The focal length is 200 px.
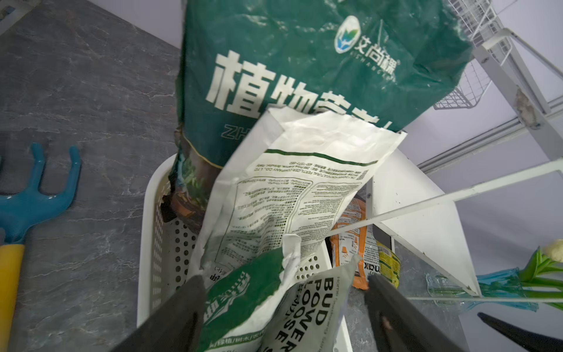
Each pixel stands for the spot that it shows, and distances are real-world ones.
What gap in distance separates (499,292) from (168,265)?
2.294 ft

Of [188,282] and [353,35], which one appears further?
[353,35]

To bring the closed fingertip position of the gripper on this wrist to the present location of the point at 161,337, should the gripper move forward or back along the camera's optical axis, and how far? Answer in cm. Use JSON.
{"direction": "back", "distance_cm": 3.1}

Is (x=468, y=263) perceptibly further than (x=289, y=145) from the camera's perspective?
Yes

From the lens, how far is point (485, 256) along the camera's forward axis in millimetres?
610

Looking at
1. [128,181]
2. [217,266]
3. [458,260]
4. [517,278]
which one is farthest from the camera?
[517,278]

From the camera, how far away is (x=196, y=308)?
8.8cm

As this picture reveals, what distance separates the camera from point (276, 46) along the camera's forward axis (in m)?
0.105

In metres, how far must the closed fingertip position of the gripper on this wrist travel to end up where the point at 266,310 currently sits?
0.079

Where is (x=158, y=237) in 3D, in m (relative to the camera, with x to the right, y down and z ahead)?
(-0.155, 0.074, 0.246)

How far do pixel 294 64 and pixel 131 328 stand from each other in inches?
12.40

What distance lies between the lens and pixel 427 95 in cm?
16.2

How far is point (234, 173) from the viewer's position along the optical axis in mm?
122

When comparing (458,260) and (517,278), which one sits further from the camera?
(517,278)

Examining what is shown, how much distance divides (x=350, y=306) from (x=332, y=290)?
28.5 cm

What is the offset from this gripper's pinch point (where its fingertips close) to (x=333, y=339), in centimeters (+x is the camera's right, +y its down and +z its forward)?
(3.7, 6.5, 5.1)

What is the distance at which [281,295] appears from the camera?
157mm

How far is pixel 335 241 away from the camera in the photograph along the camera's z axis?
0.384 meters

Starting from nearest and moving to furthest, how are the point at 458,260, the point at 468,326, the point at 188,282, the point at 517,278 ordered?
the point at 188,282
the point at 458,260
the point at 517,278
the point at 468,326

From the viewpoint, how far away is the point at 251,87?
0.379ft

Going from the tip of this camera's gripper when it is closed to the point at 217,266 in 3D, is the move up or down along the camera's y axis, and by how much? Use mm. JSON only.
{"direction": "down", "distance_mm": 46}

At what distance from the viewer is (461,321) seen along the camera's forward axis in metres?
0.602

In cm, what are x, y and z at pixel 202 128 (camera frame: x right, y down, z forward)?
(-5.4, -2.8, 13.0)

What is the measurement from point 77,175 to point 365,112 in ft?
1.147

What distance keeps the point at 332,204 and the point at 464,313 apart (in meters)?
0.715

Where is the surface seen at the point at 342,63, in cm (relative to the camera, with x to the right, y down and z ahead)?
(3.7, -6.5, 12.5)

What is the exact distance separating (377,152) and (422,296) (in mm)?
576
